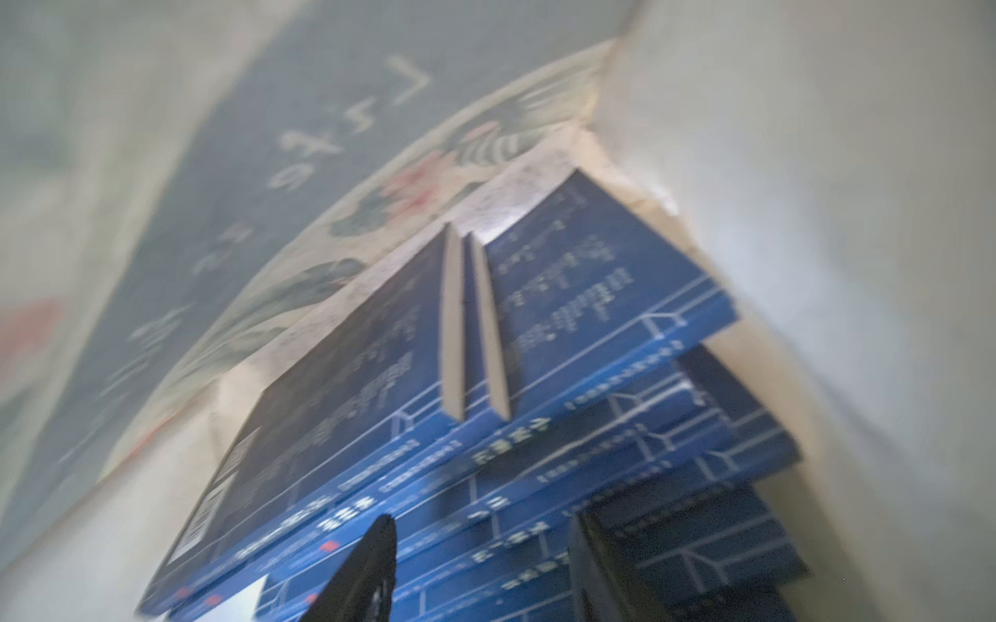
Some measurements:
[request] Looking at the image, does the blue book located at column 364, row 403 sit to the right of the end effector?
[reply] No.
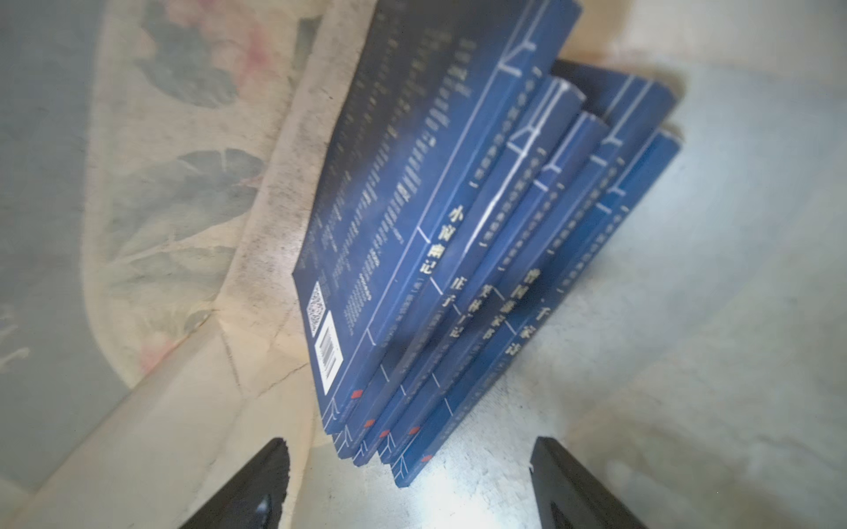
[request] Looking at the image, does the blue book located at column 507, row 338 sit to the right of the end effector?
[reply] Yes.
